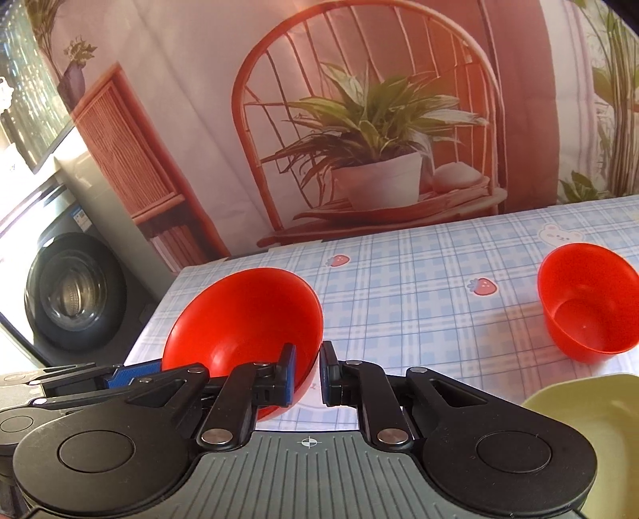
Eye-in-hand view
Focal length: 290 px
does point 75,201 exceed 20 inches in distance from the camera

yes

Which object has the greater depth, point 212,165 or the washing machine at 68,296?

Out of point 212,165 and the washing machine at 68,296, the one further from the camera is the washing machine at 68,296.

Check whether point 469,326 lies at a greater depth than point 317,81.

no

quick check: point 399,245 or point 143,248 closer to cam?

Between point 399,245 and point 143,248, the one more in the foreground is point 399,245.

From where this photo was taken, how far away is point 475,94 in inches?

Looking through the camera, point 475,94 is about 12.3 inches away.

